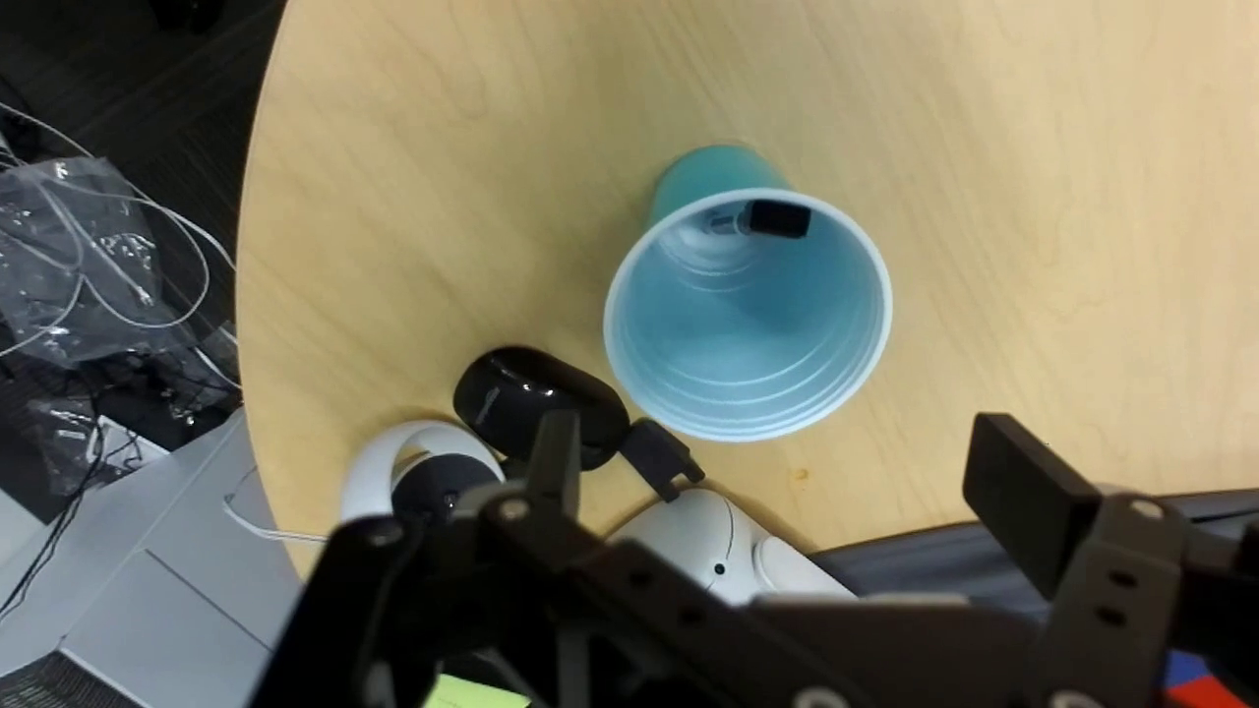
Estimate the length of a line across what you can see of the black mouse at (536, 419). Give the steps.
Physical size ≈ 5.5 cm
Edge pixels: (517, 459), (564, 363)
Apparent size = √((564 - 517)² + (459 - 363)²) = 107 px
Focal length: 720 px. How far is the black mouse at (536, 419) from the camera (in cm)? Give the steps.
Distance = focal length × physical size / apparent size = 720 × 5.5 / 107 = 37.0 cm
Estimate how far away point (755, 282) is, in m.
0.319
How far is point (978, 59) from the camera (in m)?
0.302
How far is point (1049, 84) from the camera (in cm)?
30.7
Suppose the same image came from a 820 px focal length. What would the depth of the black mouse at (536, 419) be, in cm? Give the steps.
Distance = focal length × physical size / apparent size = 820 × 5.5 / 107 = 42.1 cm
